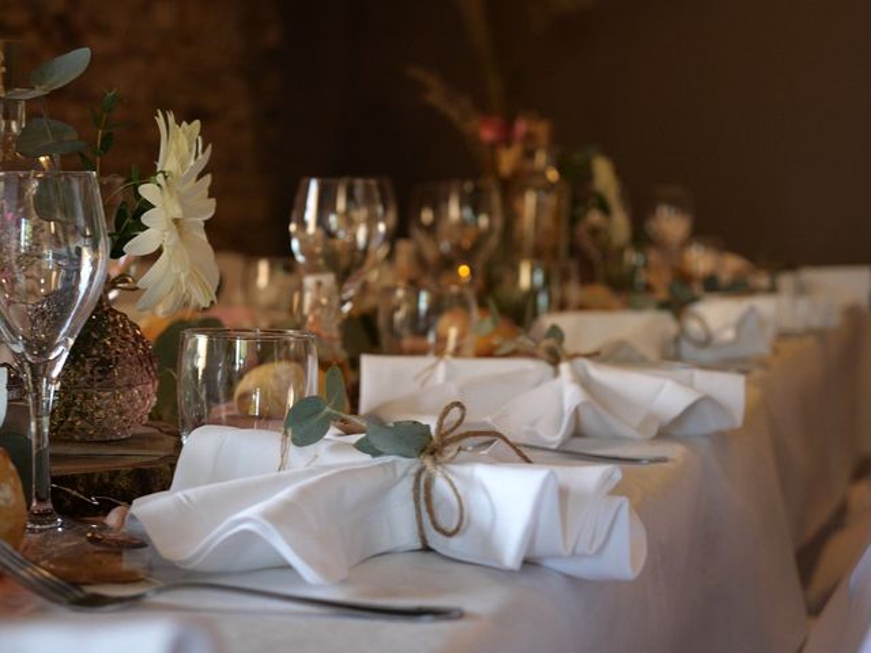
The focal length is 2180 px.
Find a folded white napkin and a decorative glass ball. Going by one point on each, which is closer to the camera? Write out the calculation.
Folded white napkin: pixel (381, 512), depth ≈ 127.0 cm
Decorative glass ball: pixel (105, 380), depth ≈ 146.6 cm
Compare the depths: 127.0 < 146.6
Closer to the camera: folded white napkin
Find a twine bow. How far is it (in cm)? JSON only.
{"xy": [437, 470], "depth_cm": 127.3}
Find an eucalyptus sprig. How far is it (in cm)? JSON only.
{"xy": [339, 416], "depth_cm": 130.2}
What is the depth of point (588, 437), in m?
1.730
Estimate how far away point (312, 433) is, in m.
1.313
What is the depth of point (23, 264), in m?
1.263
